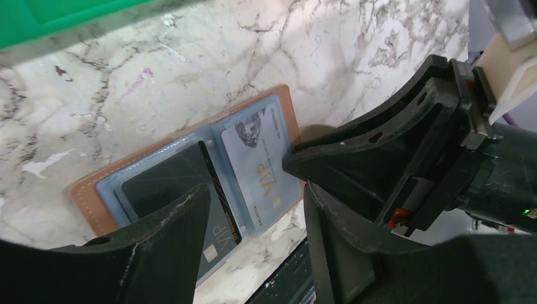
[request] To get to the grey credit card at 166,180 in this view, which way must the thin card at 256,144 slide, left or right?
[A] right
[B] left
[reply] B
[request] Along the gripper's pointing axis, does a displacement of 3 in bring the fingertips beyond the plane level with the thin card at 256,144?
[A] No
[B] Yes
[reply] B
